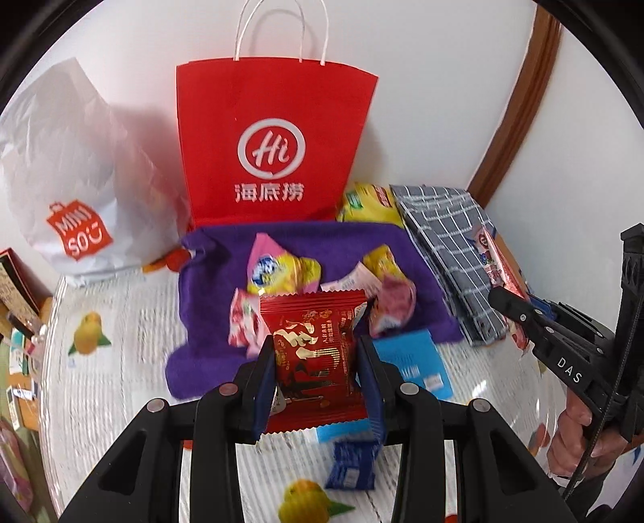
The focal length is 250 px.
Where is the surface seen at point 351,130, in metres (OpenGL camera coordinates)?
(0.043, 0.186, -0.268)

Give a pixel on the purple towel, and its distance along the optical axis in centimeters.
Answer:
(209, 354), 22.5 centimeters

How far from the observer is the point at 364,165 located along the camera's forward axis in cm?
45.0

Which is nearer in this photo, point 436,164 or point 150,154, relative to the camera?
point 150,154

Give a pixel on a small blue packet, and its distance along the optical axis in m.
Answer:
(354,466), 0.190 m

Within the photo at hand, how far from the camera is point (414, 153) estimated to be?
17.91 inches

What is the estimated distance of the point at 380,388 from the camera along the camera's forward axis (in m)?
0.07

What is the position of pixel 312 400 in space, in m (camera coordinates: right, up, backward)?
(-0.002, -0.055, -0.103)

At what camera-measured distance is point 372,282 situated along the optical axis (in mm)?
330

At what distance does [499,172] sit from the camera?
48.2 centimetres

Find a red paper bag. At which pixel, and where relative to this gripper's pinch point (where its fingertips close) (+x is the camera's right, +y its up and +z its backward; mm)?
[273,148], offset (-53, 195, -139)

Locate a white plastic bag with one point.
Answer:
(68, 193)

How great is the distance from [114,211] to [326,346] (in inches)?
11.11

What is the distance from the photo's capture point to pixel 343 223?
0.39m

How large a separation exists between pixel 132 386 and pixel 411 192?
0.56m

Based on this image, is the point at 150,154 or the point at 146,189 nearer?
the point at 146,189

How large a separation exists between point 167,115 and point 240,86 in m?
0.16

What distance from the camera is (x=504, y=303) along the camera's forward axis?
0.14 meters

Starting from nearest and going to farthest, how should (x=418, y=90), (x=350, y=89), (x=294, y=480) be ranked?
(x=294, y=480) < (x=350, y=89) < (x=418, y=90)

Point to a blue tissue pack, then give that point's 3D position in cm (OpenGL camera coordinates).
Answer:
(414, 362), at (10.0, -8.5, -22.9)

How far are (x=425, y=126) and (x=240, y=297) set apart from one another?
1.553 feet

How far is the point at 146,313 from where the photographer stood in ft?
0.88

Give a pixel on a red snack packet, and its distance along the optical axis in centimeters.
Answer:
(314, 345), 10.6 centimeters
